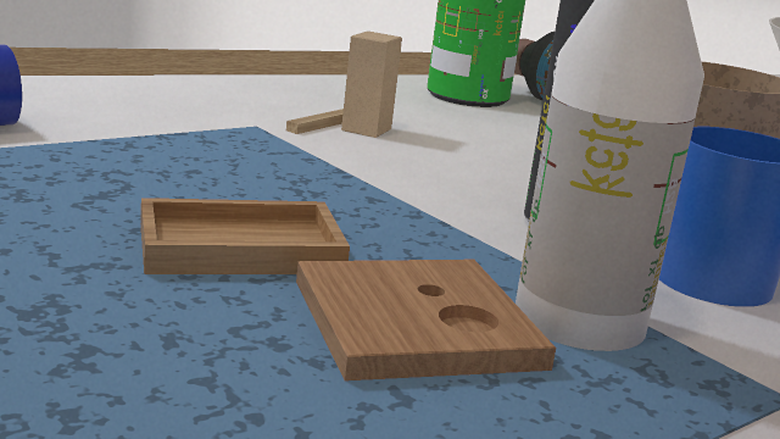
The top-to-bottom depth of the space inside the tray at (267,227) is 0.8 centimeters.
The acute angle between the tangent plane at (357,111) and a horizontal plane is 90°.
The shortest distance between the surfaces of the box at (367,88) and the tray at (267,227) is 17.5 centimeters.
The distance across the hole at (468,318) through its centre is 2.3 centimeters.
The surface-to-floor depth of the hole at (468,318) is 0.5 centimeters.
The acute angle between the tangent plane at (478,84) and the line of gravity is 0°.
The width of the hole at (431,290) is 1.1 centimeters.
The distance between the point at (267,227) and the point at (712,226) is 19.7 centimeters.
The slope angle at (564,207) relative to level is 90°.
